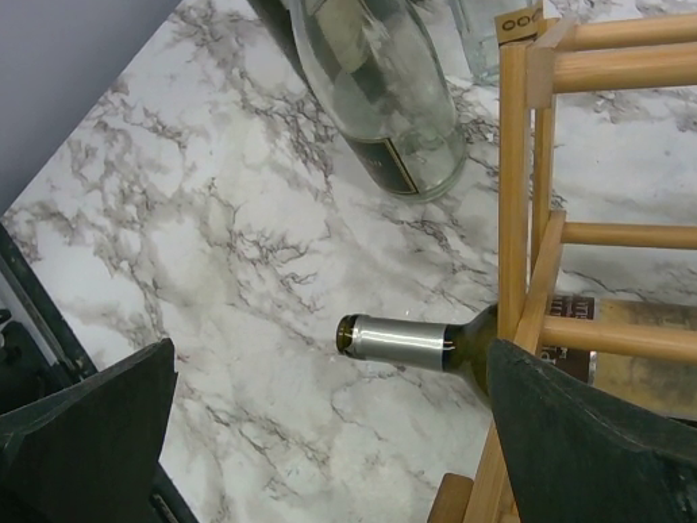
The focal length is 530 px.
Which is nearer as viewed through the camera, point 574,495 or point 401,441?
point 574,495

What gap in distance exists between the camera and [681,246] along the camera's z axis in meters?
0.279

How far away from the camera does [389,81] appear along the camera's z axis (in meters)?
0.314

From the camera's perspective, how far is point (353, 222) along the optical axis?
0.466m

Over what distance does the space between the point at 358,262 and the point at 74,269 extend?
34.0 cm

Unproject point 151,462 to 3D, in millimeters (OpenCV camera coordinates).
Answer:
(-49, 50, 128)

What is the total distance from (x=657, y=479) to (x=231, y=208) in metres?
0.492

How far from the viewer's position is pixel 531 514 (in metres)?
0.111

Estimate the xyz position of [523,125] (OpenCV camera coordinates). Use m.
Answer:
(0.061, -0.048, 0.186)

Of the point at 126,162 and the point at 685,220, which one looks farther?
the point at 126,162

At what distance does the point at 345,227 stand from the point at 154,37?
1.329ft

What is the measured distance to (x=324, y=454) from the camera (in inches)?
15.90

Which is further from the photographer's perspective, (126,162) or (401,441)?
(126,162)

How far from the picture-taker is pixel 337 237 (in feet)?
1.535

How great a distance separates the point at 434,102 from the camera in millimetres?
351

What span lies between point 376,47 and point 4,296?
55.1 cm

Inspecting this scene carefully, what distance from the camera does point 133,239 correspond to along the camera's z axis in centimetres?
56.5

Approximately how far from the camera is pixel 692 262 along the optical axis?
353 millimetres

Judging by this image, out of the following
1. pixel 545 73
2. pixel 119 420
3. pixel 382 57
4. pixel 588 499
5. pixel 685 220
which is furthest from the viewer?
pixel 685 220

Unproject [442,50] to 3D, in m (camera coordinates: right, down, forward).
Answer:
(0.086, -0.194, 0.494)

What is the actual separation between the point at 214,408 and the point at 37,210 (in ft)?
1.248

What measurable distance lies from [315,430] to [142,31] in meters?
0.576

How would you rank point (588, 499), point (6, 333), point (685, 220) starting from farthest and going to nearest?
point (6, 333) > point (685, 220) > point (588, 499)
